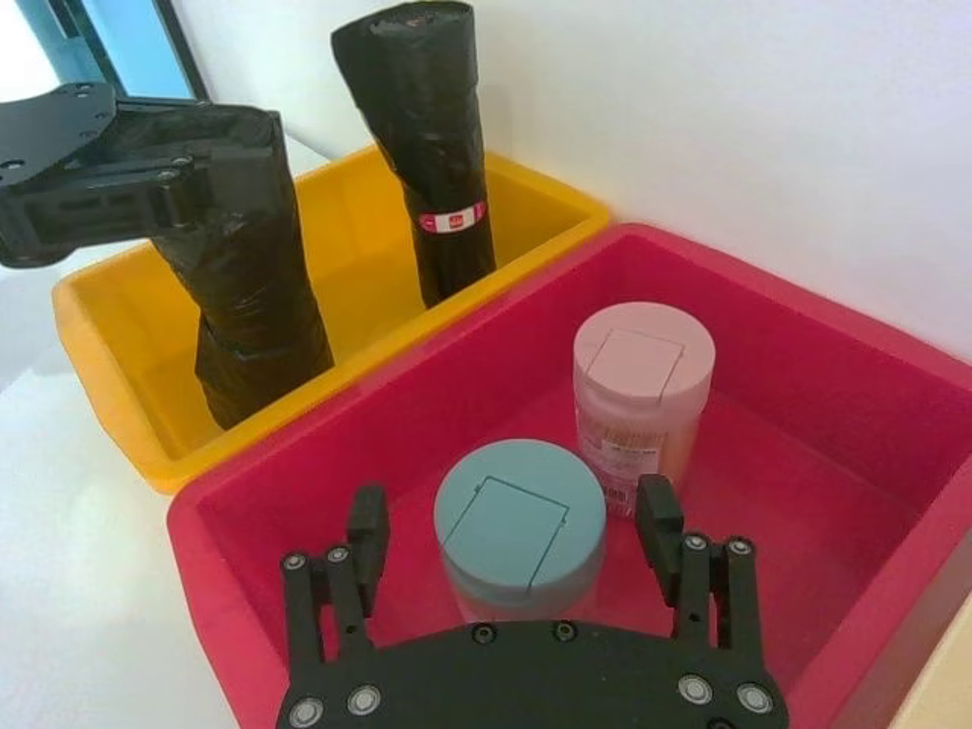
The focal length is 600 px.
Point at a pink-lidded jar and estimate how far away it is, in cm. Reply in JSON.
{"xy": [643, 356], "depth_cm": 21.1}
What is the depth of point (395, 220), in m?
0.420
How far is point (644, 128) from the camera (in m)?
0.277
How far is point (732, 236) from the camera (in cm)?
26.9
